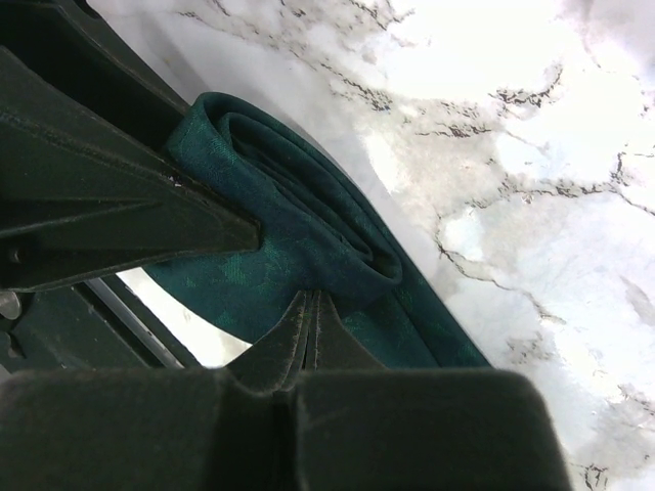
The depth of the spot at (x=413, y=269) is 0.161 meters.
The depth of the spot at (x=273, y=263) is 0.140 meters.
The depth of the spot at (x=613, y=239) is 0.133 meters.
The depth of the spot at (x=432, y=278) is 0.162 meters.
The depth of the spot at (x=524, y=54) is 0.127 meters.
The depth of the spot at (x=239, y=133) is 0.135 meters.
